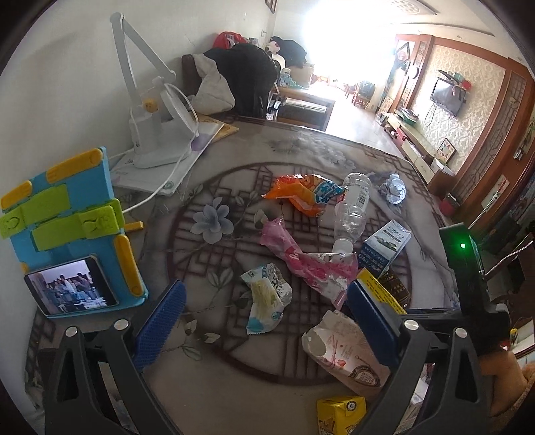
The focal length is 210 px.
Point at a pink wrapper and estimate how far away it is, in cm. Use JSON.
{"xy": [329, 274], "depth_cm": 25.2}
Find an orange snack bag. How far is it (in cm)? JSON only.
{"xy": [309, 194], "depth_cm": 32.7}
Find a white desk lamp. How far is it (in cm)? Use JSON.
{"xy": [162, 141], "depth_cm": 39.2}
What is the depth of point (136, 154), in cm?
36.5
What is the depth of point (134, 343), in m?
0.06
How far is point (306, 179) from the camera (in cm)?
34.6
